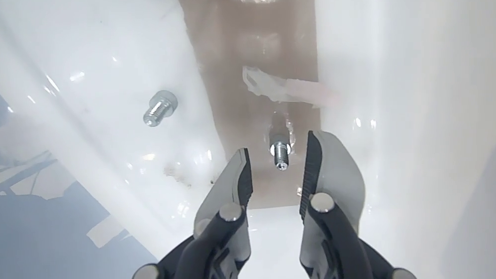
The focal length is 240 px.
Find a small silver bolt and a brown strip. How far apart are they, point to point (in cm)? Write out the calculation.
Small silver bolt: at (163, 103), depth ~ 12.1 cm
Brown strip: at (252, 12), depth ~ 10.4 cm
Difference in the image plane ~ 6.0 cm
Depth difference = 12.1 - 10.4 = 1.7 cm
Total distance = sqrt(difference in the image plane**2 + depth difference**2) = sqrt(6.0**2 + 1.7**2) = 6.2 cm
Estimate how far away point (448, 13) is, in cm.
10.6
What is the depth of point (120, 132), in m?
0.140
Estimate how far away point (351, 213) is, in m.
0.094
